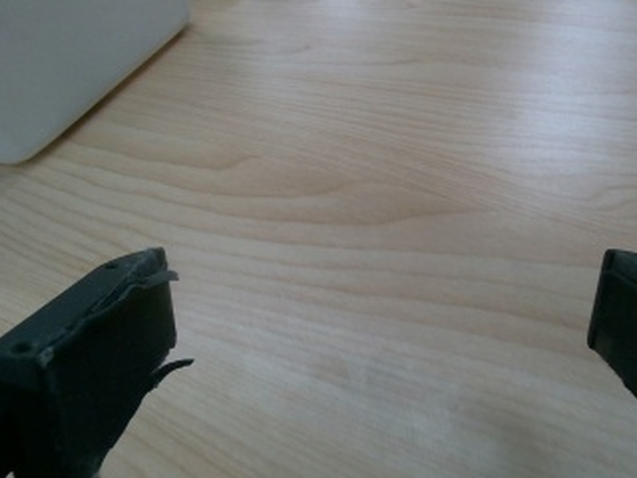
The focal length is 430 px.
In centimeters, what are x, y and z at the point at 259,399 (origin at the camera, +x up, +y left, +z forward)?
(-4.8, 1.8, 13.2)

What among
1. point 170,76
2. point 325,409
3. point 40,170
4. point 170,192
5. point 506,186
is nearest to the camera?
point 325,409

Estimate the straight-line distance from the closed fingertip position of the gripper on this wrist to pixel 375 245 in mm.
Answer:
49

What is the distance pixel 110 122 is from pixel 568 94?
0.232 m

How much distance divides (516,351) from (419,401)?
1.34 inches

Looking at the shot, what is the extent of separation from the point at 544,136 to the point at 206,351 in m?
0.163

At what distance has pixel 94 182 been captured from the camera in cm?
20.7

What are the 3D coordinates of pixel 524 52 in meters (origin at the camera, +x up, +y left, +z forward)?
(0.099, -0.110, 0.222)

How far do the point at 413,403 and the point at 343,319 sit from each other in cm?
3.5

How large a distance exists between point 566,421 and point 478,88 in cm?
15.7

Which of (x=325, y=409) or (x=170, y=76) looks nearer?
(x=325, y=409)

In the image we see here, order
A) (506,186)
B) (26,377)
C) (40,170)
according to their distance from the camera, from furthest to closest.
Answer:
(40,170)
(506,186)
(26,377)

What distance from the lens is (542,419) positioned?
0.379 feet

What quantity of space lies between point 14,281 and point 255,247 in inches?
3.79

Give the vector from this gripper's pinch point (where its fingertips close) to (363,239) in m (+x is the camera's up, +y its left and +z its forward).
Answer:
(0.006, -0.001, 0.052)

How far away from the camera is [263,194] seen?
0.186 metres

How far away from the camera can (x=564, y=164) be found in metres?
0.171

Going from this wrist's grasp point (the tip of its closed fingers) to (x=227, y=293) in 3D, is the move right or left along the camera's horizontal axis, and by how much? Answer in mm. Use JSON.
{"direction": "left", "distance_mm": 48}

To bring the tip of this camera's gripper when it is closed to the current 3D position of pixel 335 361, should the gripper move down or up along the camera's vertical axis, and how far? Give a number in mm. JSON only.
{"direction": "down", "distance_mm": 32}

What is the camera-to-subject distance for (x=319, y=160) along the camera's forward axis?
19.4cm

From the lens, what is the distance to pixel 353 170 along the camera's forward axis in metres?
0.186

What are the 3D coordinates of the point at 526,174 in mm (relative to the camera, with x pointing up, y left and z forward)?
(26, -85, 171)

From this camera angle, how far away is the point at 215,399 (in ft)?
0.440

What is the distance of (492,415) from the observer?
0.388 ft

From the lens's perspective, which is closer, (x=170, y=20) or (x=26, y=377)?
(x=26, y=377)

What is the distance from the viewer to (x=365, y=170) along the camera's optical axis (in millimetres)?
185
